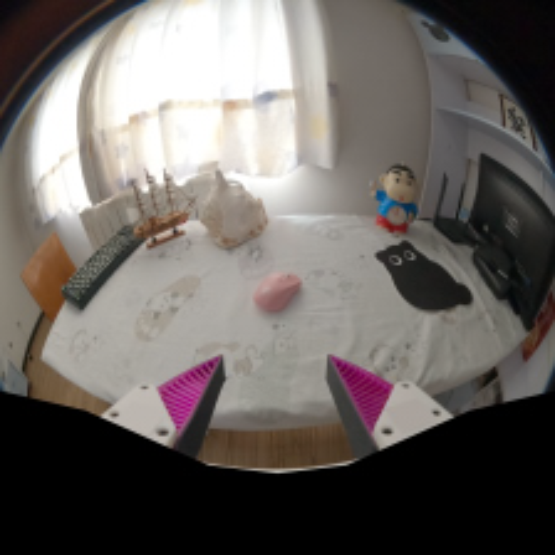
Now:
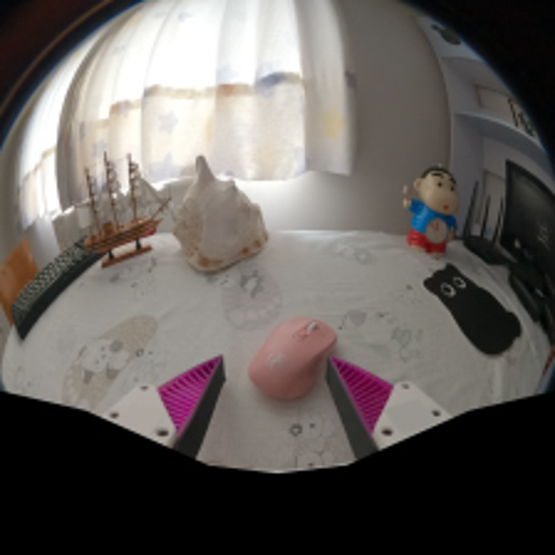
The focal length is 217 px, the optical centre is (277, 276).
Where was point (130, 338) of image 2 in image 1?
[183, 289]
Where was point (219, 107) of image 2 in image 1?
[225, 120]
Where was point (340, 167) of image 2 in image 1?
[325, 162]
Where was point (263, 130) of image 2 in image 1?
[262, 138]
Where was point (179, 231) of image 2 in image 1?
[206, 221]
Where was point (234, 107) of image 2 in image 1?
[237, 120]
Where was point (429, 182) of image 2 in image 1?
[390, 178]
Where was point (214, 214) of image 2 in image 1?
[231, 211]
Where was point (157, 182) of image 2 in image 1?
[180, 179]
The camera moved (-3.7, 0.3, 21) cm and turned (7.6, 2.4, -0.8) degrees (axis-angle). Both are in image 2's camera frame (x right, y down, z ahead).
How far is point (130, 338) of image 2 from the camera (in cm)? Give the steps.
In image 1: (183, 289)
Lens distortion: too large to triangulate
Depth by eye ≈ 22.4 cm
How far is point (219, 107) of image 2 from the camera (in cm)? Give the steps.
In image 1: (225, 120)
Lens distortion: too large to triangulate
Depth by eye ≈ 44.6 cm
